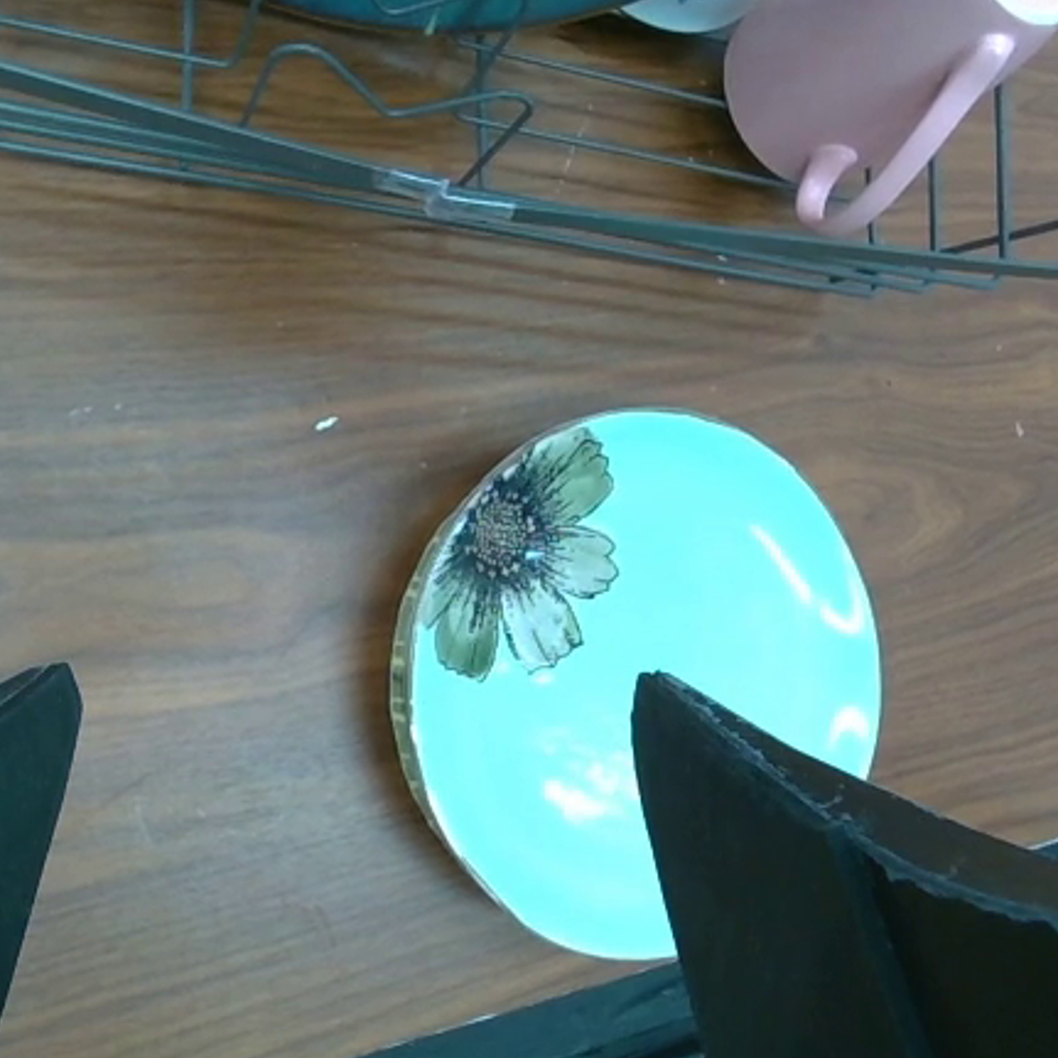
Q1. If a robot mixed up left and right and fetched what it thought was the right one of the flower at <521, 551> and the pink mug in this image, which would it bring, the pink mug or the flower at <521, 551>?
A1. The flower

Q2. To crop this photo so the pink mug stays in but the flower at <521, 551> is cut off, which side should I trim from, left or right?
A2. Left

